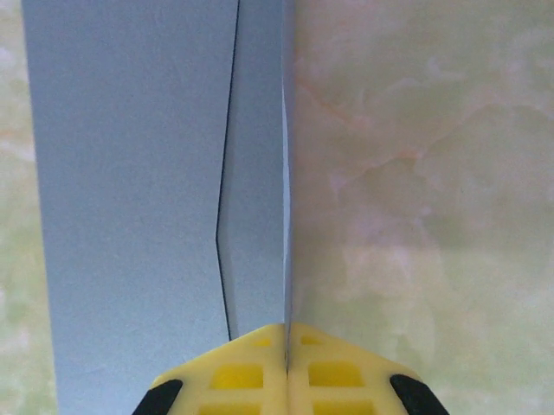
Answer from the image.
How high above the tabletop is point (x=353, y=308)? Approx. 0.0 cm
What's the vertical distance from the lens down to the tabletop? Approx. 12.3 cm
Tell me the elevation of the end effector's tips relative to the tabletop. Approx. 3.6 cm
